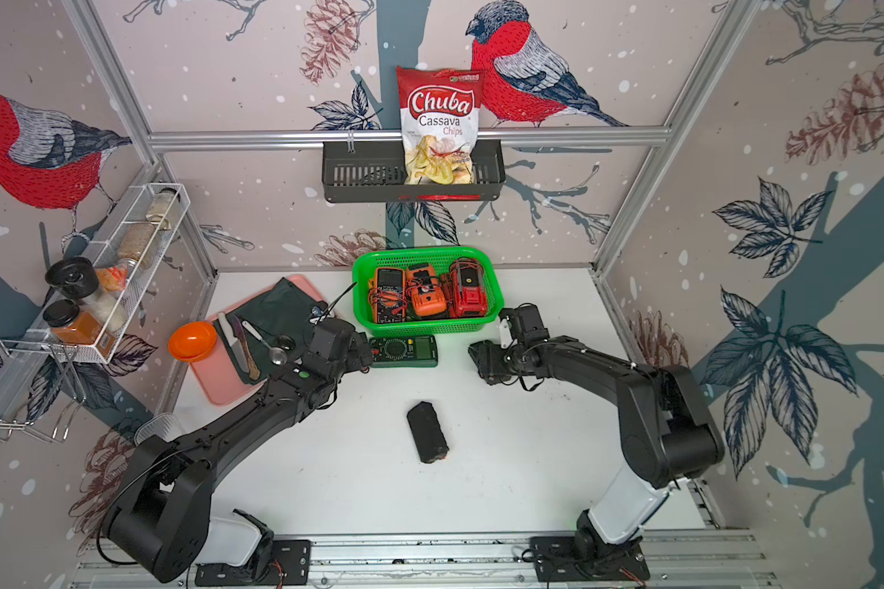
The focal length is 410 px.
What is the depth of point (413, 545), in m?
0.775
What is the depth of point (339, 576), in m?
0.736
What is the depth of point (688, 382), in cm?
51.1
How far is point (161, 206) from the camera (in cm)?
87.1
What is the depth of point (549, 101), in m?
0.919
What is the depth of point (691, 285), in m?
0.915
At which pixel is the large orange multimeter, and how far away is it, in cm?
(427, 296), 104.3 cm
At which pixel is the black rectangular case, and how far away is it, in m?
(431, 443), 0.870 m
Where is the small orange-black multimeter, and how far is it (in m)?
(387, 287), 1.061 m
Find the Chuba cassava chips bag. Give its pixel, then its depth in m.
(440, 107), 0.828 m
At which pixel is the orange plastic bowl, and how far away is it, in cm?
(193, 341), 103.3 cm
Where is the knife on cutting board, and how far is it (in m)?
(232, 327), 1.090 m
